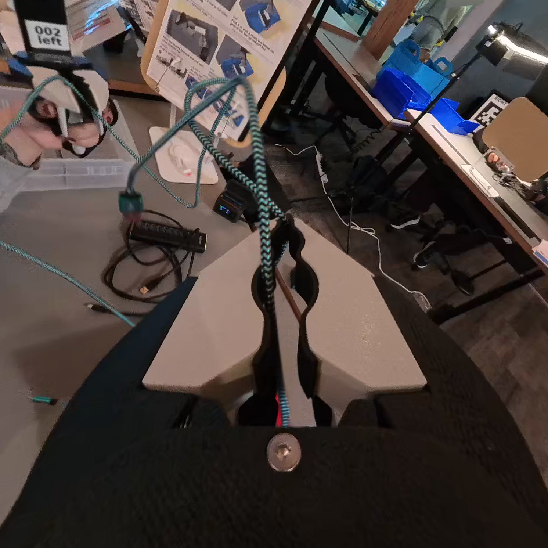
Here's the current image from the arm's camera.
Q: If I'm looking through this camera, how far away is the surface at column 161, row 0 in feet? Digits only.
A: 2.1
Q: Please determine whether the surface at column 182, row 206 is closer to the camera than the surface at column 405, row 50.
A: Yes
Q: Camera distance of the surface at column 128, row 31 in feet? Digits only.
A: 2.9
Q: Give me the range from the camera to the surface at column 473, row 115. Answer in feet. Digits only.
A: 6.8
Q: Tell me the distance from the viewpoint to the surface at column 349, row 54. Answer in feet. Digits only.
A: 6.8
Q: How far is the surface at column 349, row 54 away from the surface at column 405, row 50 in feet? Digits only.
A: 1.5
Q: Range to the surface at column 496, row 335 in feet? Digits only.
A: 7.8
